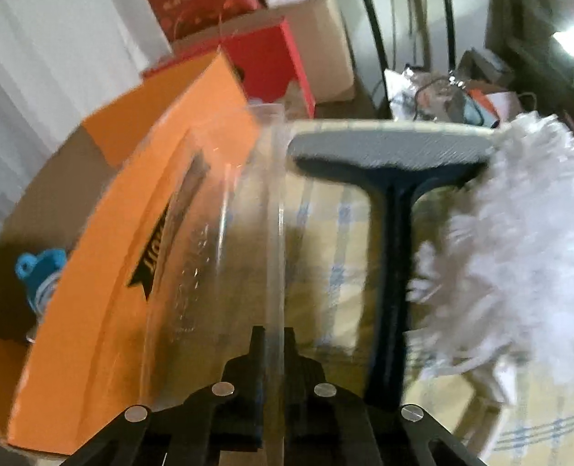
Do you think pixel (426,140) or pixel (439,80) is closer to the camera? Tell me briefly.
Pixel (426,140), it seems.
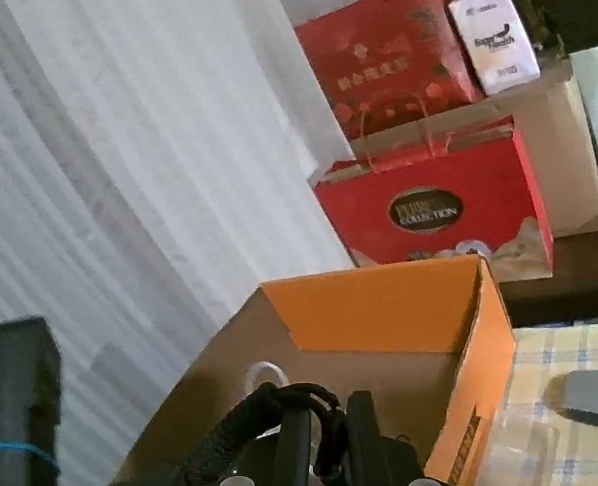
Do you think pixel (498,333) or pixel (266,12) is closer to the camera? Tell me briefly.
Pixel (498,333), it seems.
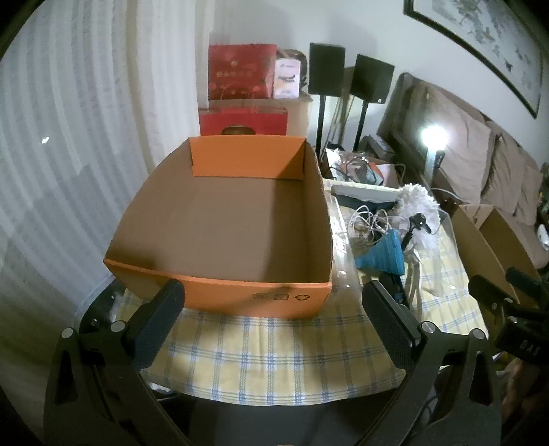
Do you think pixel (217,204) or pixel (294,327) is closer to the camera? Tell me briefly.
Pixel (294,327), it seems.
